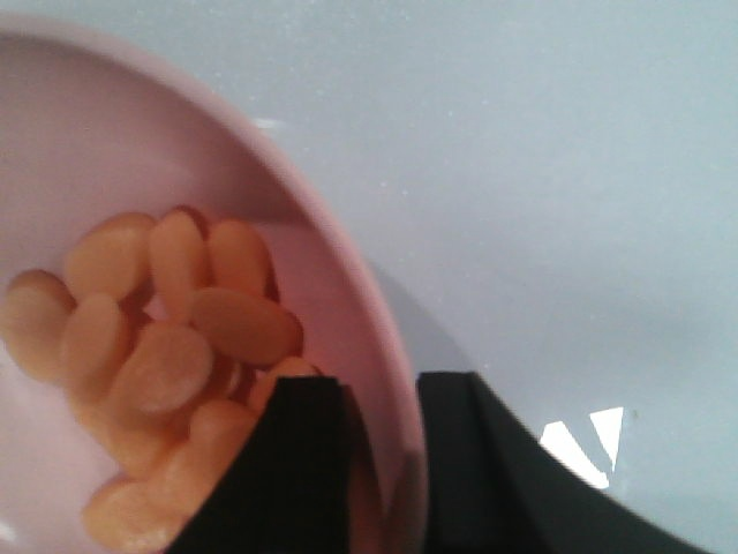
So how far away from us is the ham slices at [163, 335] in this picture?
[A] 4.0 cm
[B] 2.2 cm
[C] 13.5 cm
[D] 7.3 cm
[C] 13.5 cm
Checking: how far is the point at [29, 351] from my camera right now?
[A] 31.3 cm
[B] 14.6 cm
[B] 14.6 cm
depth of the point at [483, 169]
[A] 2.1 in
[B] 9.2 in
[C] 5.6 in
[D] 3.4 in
[C] 5.6 in
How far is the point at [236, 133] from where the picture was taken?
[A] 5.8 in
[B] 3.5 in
[A] 5.8 in
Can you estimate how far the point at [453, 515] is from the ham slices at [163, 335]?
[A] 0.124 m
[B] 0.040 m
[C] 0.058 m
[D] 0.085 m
[D] 0.085 m
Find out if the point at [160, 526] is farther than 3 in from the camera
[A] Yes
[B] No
[A] Yes
